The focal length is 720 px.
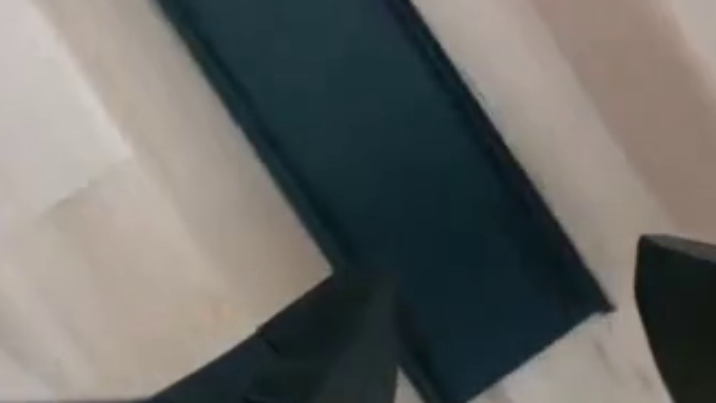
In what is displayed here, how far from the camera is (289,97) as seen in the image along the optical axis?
0.599 ft

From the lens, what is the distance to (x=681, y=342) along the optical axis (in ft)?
0.31

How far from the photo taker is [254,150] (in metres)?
0.18

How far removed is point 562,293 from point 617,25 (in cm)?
7.2

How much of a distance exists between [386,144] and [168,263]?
2.44 inches

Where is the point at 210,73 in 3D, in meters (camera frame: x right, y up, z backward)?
(-0.037, 0.032, -0.183)

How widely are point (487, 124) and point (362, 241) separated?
44mm

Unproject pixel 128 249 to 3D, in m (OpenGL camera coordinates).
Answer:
(-0.056, -0.012, -0.188)

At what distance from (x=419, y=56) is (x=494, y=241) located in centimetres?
5.1

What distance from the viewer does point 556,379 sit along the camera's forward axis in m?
0.18

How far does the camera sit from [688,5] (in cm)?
17.4

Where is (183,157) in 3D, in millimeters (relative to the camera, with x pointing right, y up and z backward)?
(-43, 11, -185)

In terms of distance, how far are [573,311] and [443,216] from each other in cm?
4.2

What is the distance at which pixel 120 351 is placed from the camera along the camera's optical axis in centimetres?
19.0

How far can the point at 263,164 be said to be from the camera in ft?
0.60

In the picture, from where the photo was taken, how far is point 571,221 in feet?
0.59

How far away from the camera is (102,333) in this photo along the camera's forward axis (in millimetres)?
190

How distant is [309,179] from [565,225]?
0.219ft
